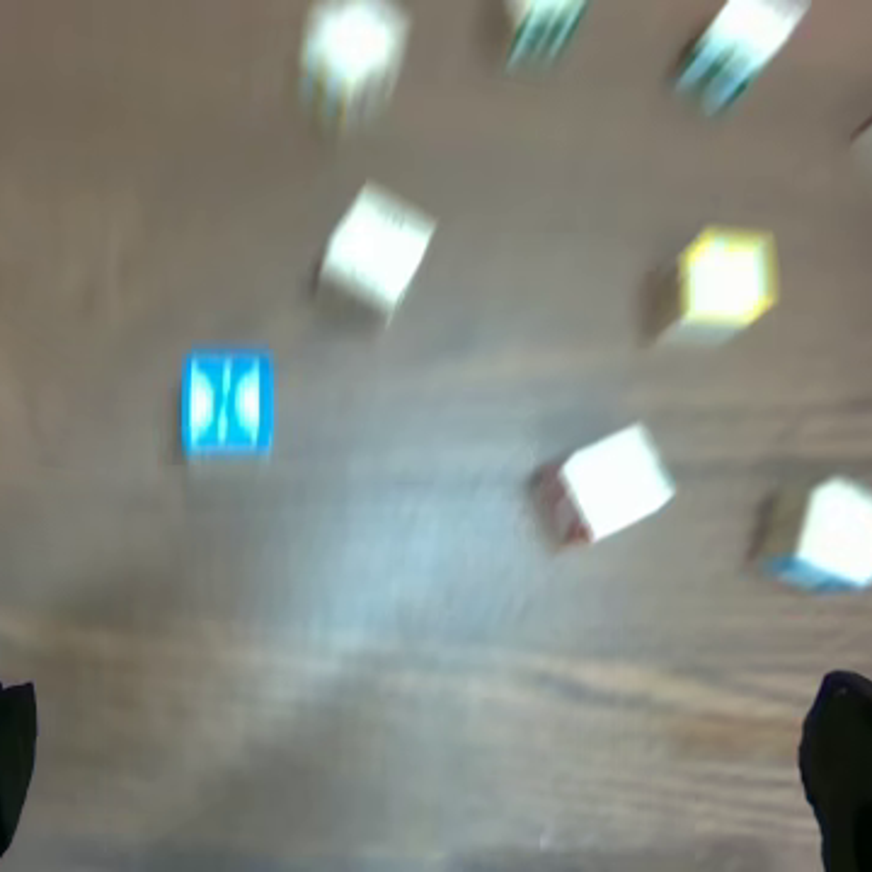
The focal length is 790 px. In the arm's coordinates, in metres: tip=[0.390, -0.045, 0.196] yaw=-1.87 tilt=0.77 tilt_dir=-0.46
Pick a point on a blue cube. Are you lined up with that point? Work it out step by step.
Blue cube: at (226, 383)
Spot straight below the gripper: (300, 692)
Gap right in the image ~ -0.032 m
Gap up in the image ~ 0.103 m
Image right, in the arm's axes = (cos(yaw), sin(yaw)) = (cos(-1.87), sin(-1.87)) = (-0.295, -0.956)
Image up, in the arm's axes = (-sin(yaw), cos(yaw)) = (0.956, -0.295)
Move = gap right * image right + gap up * image up = -0.032 * (-0.295, -0.956) + 0.103 * (0.956, -0.295) = (0.108, 0.000) m
Goal = tip + move = (0.390, -0.045) + (0.108, 0.000) = (0.498, -0.045) m
Distance to move = sqrt(0.108**2 + 0.000**2) = 0.108 m
Lined up (within 0.02 m)? 0.108 >= 0.02, so no
